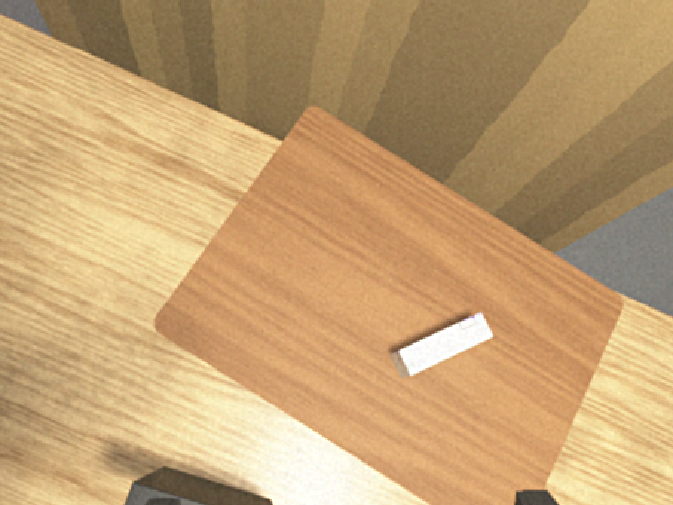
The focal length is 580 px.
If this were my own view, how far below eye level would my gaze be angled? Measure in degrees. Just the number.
71
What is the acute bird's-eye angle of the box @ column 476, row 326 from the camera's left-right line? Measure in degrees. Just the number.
25
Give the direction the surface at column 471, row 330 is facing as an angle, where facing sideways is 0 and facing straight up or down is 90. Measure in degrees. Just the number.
90
